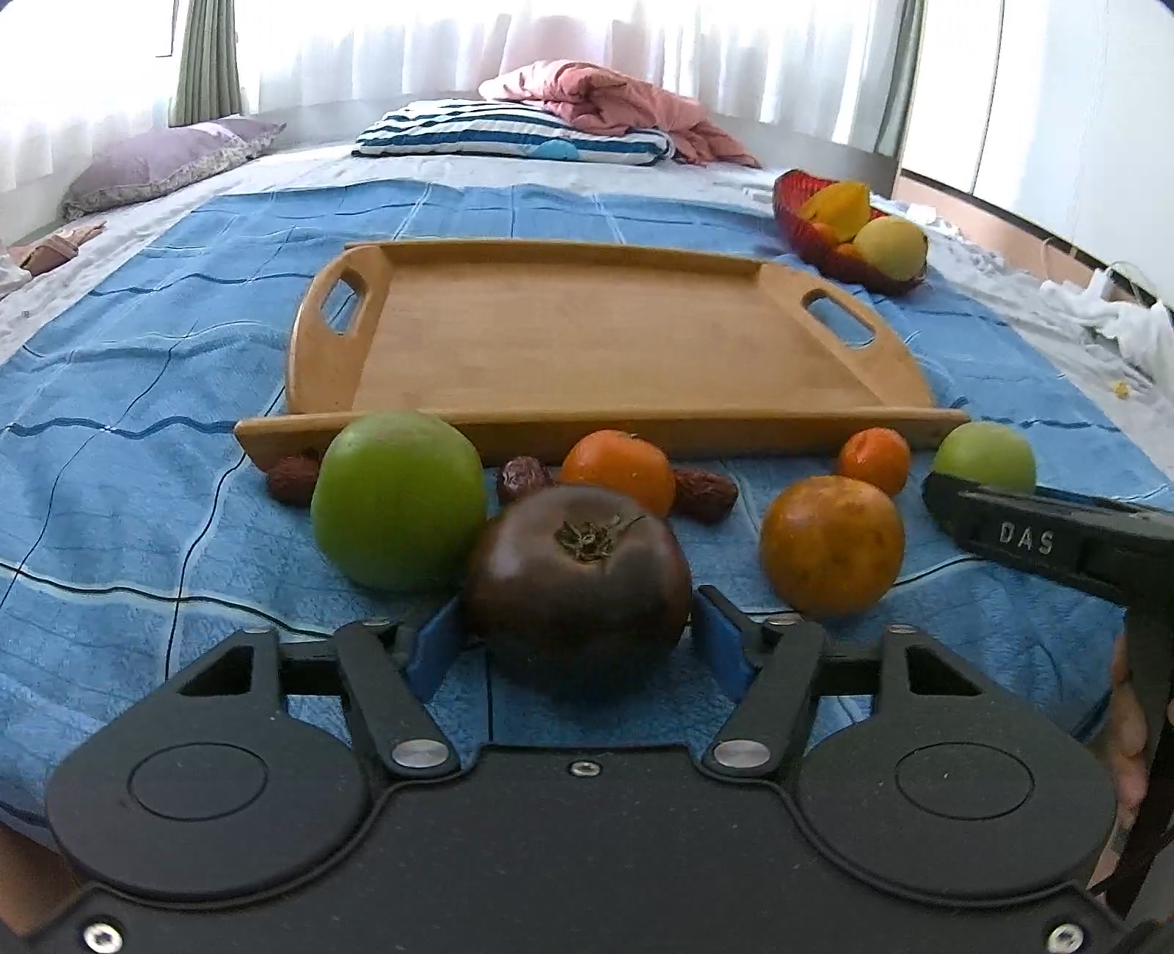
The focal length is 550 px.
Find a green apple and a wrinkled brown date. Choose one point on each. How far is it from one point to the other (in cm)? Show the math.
Green apple: at (397, 508), depth ≈ 14.8 cm
Wrinkled brown date: at (706, 498), depth ≈ 20.4 cm
Gap in the image plane ≈ 9.9 cm
Depth gap = 20.4 - 14.8 = 5.6 cm
Distance = sqrt(gap in the image plane^2 + depth gap^2) = sqrt(9.9^2 + 5.6^2) = 11.4 cm
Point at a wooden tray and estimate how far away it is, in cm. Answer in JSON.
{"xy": [536, 346], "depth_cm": 30.3}
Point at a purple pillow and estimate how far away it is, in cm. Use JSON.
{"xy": [213, 144], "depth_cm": 99.9}
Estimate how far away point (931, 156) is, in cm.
125.1
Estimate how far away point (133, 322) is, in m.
0.303
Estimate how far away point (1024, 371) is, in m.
0.412
